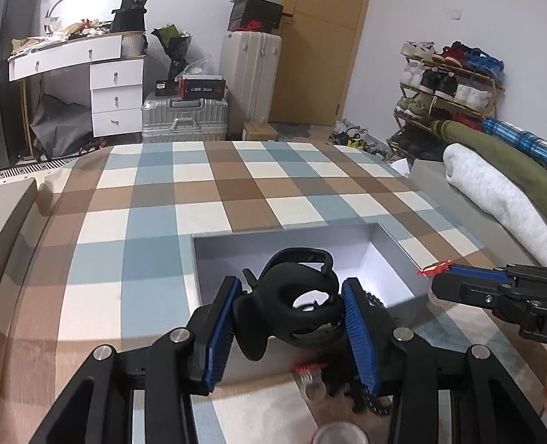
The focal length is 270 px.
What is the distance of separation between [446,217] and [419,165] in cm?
14.0

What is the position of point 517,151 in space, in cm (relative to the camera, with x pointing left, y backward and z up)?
(-39.2, -28.7, 11.4)

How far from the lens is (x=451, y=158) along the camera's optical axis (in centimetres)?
41.3

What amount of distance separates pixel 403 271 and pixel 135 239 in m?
0.283

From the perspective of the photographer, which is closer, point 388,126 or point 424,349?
point 424,349

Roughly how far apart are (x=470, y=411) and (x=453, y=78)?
161.4cm

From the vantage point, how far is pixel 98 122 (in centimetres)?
131.7

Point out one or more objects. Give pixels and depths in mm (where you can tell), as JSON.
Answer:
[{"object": "checked cloth", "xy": [151, 199], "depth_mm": 341}, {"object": "black strap band", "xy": [291, 304]}]

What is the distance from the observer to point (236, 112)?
1.568 metres

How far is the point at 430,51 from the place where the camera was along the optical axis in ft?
3.804

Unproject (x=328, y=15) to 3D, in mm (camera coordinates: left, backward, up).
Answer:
(-435, -1743, 1740)

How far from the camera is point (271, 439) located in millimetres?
137

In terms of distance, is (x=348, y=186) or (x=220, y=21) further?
(x=220, y=21)

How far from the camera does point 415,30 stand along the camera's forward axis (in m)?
1.406

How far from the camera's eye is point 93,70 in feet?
3.600

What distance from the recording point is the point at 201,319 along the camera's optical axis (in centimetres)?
8.9

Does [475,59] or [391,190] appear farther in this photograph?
[475,59]

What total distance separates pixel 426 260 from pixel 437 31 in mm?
1885
